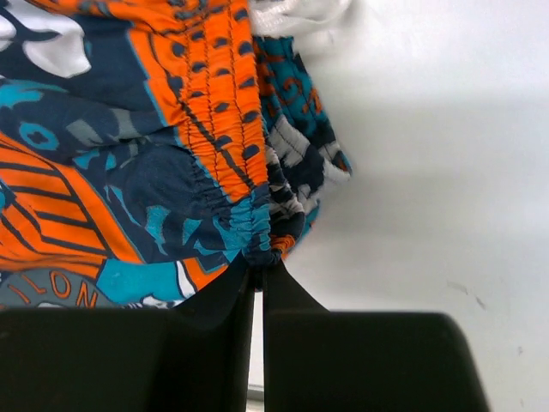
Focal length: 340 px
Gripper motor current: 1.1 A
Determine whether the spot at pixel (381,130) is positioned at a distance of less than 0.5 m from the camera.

Yep

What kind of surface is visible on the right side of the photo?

It is a plain, white, smooth-looking surface with a few small marks.

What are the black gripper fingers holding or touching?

A piece of patterned cloth

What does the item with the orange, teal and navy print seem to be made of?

It seems to be made of thin, soft fabric.

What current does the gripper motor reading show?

1.1 A

